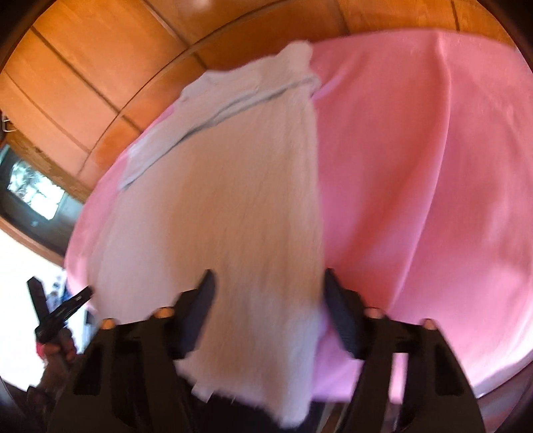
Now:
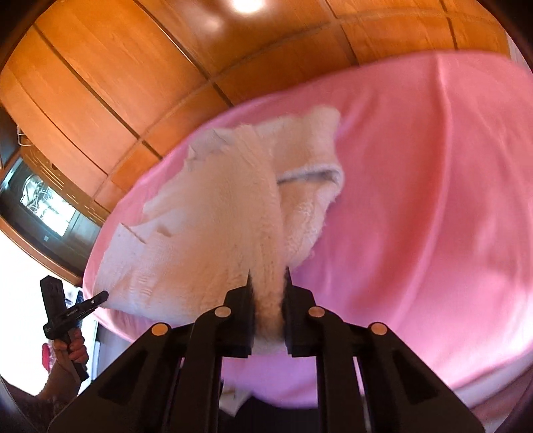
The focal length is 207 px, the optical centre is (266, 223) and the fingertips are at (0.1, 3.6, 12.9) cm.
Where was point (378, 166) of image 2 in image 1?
[365, 123]
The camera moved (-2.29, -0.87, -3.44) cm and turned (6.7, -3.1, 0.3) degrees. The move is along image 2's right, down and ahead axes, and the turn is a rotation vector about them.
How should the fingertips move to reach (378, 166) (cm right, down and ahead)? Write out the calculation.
Same point in image 1: (365, 123)
Lens distortion: too large to triangulate
Estimated depth ≈ 19.0 cm
Right of the camera ≈ 11.9 cm
Down from the camera ≈ -6.0 cm
Offset = (right, down, depth) - fingertips = (11.9, -6.0, 19.0) - (0.1, 3.6, 12.9) = (11.8, -9.6, 6.1) cm
Between the fingers? no
